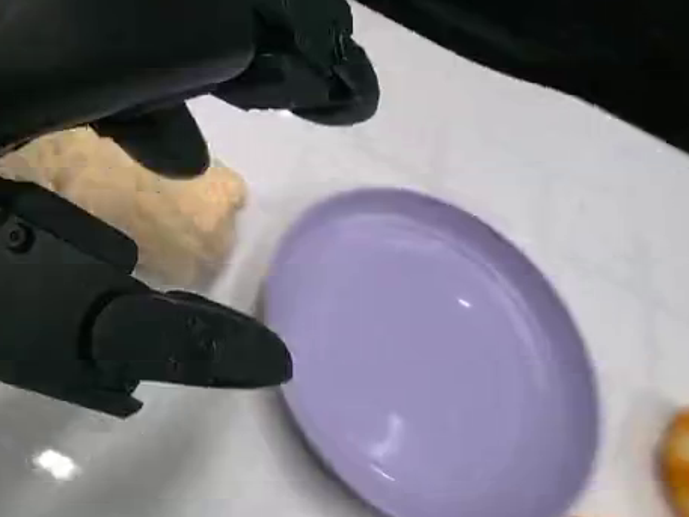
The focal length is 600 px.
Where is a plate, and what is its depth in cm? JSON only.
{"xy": [439, 367], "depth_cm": 33.2}
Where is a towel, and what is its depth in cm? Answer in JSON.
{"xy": [160, 216], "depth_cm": 29.8}
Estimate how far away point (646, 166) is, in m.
0.531
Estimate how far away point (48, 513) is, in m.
0.235
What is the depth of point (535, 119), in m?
0.517
